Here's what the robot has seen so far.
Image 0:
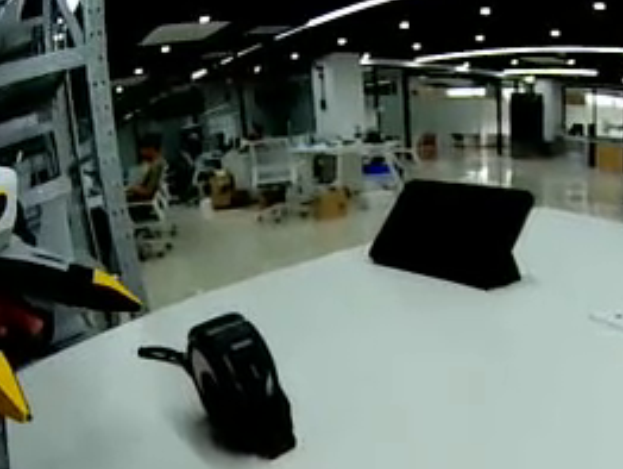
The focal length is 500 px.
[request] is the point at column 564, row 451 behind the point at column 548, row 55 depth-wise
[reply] No
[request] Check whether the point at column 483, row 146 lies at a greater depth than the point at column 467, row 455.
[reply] Yes
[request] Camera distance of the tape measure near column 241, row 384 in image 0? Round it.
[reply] 0.3 m
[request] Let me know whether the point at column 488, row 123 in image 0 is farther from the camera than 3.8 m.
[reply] Yes
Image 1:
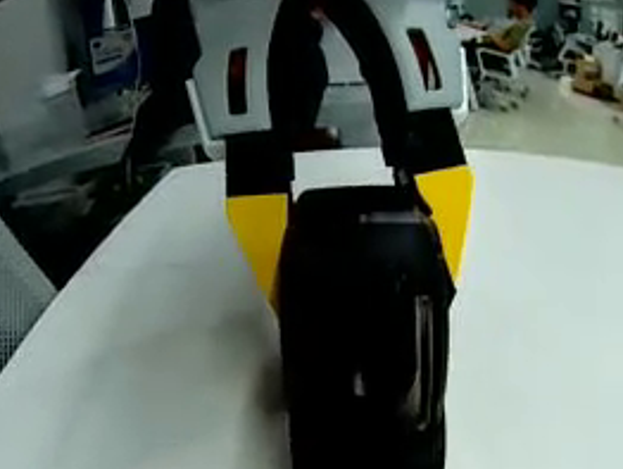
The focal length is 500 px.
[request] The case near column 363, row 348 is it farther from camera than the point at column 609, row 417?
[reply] No
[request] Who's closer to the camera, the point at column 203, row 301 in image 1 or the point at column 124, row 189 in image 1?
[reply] The point at column 203, row 301 in image 1
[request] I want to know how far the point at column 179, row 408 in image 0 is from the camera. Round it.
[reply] 0.4 m
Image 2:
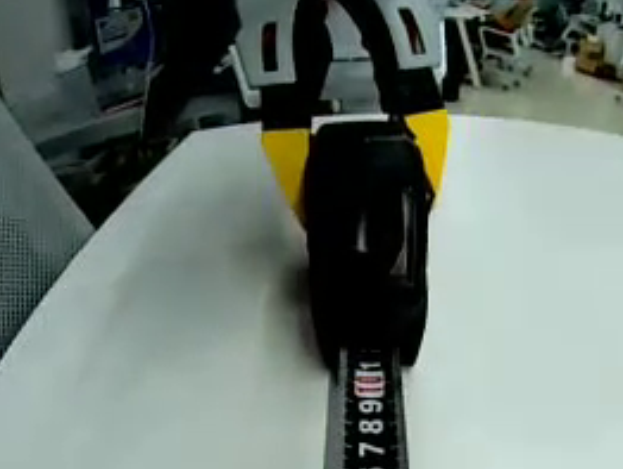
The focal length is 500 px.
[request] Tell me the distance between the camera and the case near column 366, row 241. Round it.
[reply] 0.2 m
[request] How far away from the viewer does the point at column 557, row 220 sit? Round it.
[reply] 0.3 m
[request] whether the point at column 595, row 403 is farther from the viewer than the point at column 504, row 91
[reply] No
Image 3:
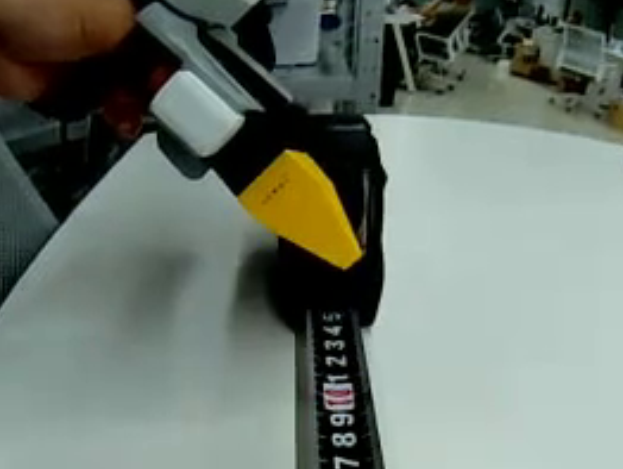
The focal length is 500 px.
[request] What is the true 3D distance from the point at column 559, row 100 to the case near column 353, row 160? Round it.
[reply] 4.6 m
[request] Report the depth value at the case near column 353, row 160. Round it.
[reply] 0.2 m
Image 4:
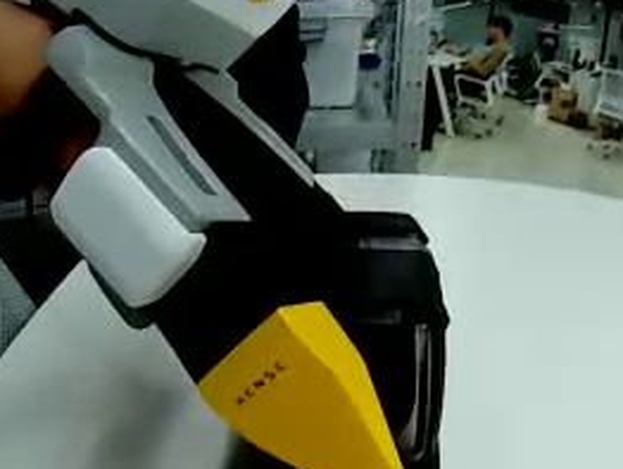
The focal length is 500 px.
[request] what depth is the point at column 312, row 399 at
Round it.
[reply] 0.1 m
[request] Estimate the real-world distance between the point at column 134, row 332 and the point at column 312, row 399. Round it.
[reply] 0.2 m
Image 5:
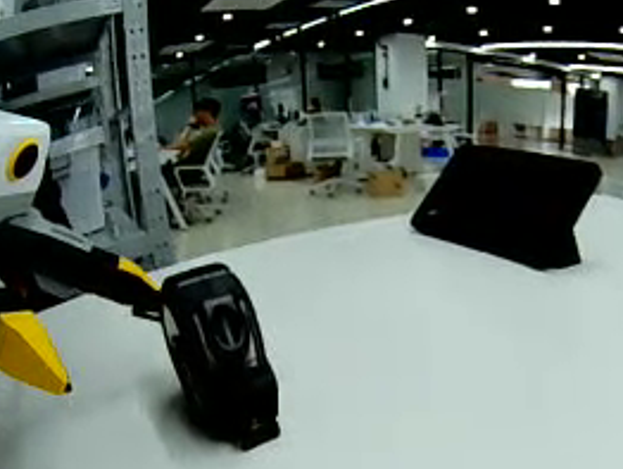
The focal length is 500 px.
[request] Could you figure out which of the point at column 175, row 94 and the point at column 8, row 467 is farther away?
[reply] The point at column 175, row 94
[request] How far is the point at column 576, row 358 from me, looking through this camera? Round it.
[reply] 0.3 m
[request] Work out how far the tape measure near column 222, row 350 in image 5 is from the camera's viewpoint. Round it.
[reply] 0.3 m
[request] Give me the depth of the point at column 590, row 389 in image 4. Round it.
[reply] 0.2 m
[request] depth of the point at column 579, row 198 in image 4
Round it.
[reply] 0.5 m
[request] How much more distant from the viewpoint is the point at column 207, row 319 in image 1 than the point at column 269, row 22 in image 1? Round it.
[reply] 0.1 m
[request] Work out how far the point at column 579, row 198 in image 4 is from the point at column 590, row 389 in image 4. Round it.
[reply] 0.3 m
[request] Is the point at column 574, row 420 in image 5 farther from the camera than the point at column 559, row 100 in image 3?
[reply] No
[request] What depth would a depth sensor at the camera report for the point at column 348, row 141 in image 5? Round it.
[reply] 5.0 m
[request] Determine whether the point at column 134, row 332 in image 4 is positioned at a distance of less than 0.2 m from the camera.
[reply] No
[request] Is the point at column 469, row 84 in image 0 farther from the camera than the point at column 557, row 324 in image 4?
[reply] Yes
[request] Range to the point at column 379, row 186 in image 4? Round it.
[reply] 0.5 m
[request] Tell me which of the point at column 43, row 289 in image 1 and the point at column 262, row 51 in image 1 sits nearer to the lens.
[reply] The point at column 262, row 51 in image 1
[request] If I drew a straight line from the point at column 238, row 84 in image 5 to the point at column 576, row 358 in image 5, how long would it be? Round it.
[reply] 6.3 m
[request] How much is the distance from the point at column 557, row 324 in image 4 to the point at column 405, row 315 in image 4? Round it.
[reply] 0.2 m
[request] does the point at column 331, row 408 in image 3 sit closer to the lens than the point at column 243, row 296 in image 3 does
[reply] Yes
